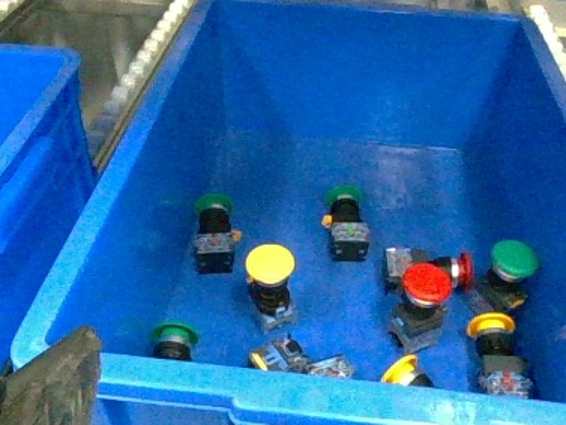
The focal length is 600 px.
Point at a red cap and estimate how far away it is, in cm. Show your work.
Location: (428, 283)
Edge pixels: (404, 283), (451, 283)
Apparent span = 451 − 404 = 47 px
True span ≈ 3.7 cm
Distance = focal length × true span / apparent span = 600 × 3.7 / 47 = 47.2 cm
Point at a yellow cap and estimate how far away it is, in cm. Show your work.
Location: (270, 263)
Edge pixels: (245, 264), (295, 264)
Apparent span = 295 − 245 = 50 px
True span ≈ 4.1 cm
Distance = focal length × true span / apparent span = 600 × 4.1 / 50 = 49.2 cm
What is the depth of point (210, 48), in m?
0.630
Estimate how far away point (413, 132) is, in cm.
72.2
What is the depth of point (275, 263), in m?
0.498
